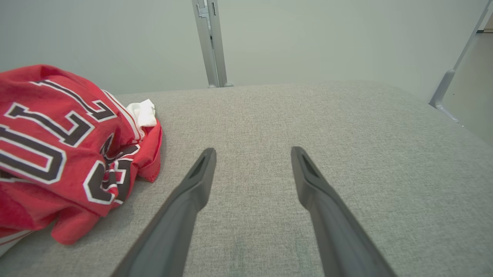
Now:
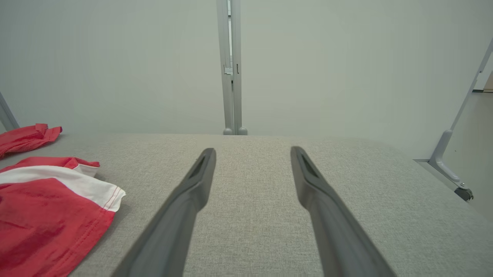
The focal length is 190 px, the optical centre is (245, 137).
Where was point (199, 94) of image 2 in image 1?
[173, 46]
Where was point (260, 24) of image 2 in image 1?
out of view
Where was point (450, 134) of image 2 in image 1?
[452, 74]
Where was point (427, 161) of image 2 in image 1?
[428, 103]
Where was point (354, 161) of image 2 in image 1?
[355, 103]
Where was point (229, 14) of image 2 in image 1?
out of view
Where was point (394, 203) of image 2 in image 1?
[405, 146]
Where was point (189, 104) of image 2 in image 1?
[163, 60]
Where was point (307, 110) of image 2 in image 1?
[299, 55]
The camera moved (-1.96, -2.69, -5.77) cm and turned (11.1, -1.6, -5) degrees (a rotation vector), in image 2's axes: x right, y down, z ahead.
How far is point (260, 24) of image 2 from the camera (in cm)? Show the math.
Match in image 1: out of view, so can't triangulate
Depth ≈ 60.7 cm
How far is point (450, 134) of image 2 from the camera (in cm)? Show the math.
Match in image 1: (452, 74)
Lens distortion: too large to triangulate
Depth ≈ 77.9 cm
